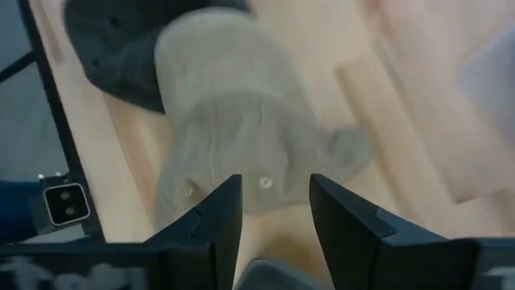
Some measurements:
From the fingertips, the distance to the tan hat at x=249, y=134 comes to nine centimetres.
